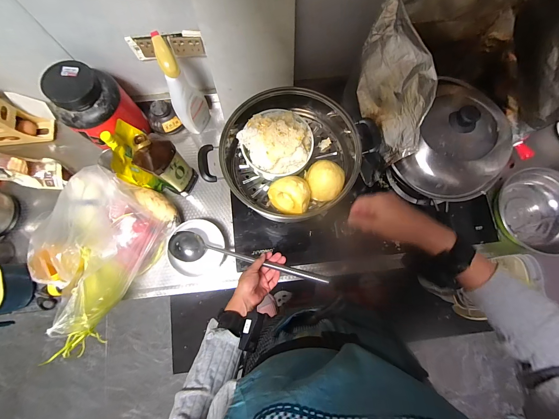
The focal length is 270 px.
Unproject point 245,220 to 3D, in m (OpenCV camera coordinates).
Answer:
(-0.095, 0.031, 0.753)

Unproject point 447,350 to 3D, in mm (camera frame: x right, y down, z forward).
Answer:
(846, 710, 1338)

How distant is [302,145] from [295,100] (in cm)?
20.7

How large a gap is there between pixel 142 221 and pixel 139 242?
0.180ft

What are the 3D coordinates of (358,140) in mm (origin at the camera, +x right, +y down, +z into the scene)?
(168, -146, 566)

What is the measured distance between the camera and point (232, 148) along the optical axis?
2.113ft

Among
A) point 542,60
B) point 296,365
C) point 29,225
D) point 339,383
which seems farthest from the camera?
point 29,225

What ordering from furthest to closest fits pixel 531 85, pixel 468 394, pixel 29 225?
pixel 468 394 > pixel 29 225 > pixel 531 85

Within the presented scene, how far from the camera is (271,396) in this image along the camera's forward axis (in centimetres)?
27.9

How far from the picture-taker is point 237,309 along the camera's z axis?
54.7cm

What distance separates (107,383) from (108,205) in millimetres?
1154

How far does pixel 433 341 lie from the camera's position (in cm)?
137.4

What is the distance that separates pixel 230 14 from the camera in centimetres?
56.6

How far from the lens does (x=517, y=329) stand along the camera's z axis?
0.334 meters

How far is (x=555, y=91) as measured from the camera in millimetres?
555

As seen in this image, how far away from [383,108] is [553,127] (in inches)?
26.01

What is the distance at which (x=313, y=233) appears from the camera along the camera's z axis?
74.3cm

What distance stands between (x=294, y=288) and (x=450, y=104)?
111.4cm

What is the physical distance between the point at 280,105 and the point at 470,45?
47.4cm

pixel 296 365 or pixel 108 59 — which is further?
pixel 108 59

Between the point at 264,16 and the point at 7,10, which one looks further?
the point at 7,10

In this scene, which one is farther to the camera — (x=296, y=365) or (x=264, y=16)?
(x=264, y=16)

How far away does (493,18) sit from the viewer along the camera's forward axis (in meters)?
0.574
